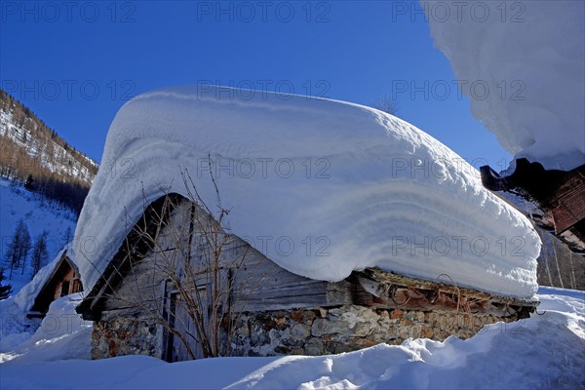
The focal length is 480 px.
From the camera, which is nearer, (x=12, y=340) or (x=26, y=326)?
(x=12, y=340)

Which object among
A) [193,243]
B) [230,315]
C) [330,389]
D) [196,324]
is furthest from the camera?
[193,243]

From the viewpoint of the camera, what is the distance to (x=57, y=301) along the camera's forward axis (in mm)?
15617

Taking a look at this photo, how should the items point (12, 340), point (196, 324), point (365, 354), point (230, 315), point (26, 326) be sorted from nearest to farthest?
point (365, 354) < point (196, 324) < point (230, 315) < point (12, 340) < point (26, 326)

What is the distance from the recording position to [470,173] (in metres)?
5.96

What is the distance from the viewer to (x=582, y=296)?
12.8 meters

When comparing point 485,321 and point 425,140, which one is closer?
point 425,140

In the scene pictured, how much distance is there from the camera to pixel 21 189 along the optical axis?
6700 centimetres

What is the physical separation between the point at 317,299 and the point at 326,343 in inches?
15.7

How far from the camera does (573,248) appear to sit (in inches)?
118

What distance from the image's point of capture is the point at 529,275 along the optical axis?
7.07 m

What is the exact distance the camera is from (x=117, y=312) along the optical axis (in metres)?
7.13

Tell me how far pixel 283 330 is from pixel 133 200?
116 inches

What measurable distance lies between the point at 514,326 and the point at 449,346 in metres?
0.68

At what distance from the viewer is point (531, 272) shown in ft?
23.5

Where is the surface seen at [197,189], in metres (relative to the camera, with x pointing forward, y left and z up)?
(5.45, 1.09, 0.06)

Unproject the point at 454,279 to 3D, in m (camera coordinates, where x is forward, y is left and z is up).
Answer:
(5.40, -1.84, -0.95)

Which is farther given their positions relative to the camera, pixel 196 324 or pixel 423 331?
pixel 423 331

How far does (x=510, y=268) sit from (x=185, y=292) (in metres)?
4.53

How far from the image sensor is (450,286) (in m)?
5.39

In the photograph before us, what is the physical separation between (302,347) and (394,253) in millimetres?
1245

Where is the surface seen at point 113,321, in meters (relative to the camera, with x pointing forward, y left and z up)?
(7.28, 2.73, -1.93)

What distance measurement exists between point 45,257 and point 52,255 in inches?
51.7
